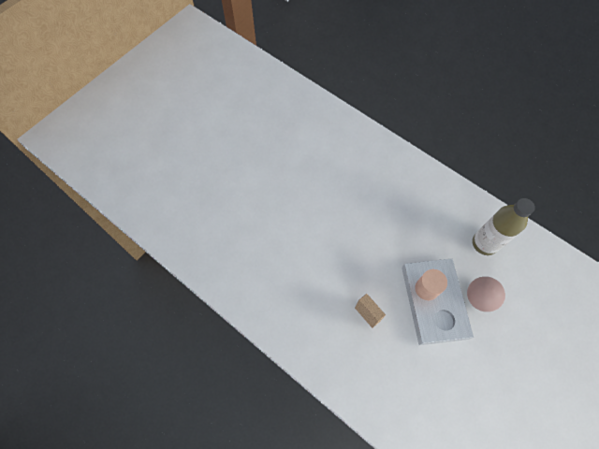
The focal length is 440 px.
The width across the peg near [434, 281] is 0.046 meters.
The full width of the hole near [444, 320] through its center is 0.039 meters.
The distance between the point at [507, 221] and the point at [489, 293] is 0.134 meters.
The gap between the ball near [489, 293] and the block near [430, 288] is 0.009 meters.
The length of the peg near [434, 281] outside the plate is 0.052 meters.
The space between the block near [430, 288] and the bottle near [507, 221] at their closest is 0.065 meters.
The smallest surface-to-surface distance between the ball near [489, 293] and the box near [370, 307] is 0.171 meters.
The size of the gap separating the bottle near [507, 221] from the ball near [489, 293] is 0.060 meters.
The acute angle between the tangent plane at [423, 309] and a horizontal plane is 0 deg.
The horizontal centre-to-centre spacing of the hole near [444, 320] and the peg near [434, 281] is 0.065 meters.
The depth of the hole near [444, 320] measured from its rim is 0.012 meters.
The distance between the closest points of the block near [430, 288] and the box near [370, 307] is 0.065 meters.
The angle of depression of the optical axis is 67 deg.
